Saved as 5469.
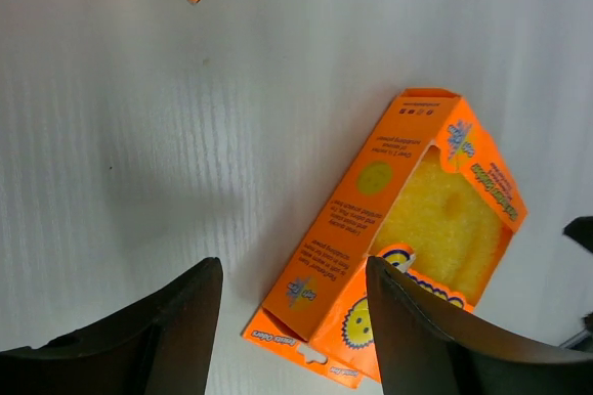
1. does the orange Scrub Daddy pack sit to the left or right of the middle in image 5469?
Right
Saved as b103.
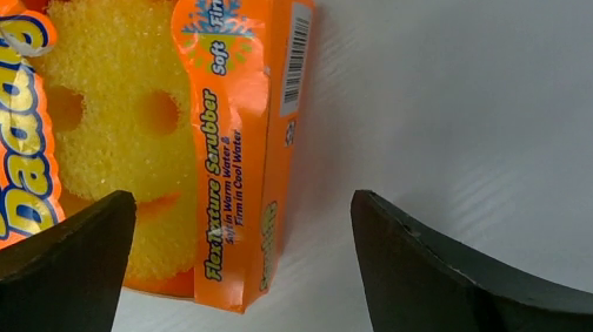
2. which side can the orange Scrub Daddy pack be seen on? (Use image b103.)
Left
